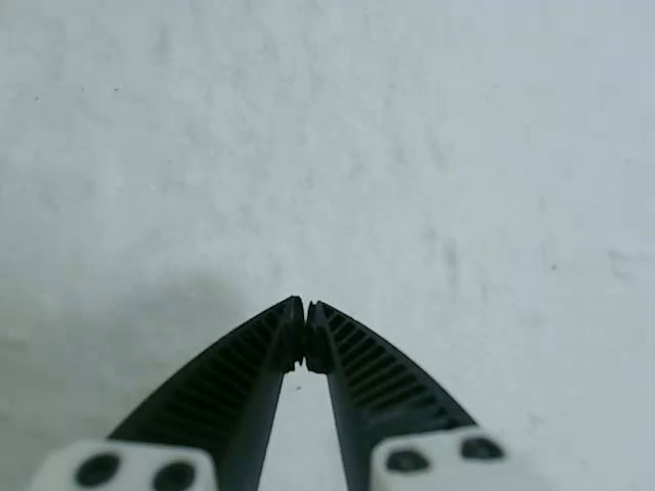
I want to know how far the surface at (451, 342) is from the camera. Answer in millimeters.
189
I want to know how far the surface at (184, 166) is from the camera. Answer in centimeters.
16.9
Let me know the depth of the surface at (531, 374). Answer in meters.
0.198
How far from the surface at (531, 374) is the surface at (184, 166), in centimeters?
16.5
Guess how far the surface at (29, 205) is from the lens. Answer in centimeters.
15.2
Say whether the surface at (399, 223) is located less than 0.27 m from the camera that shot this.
yes
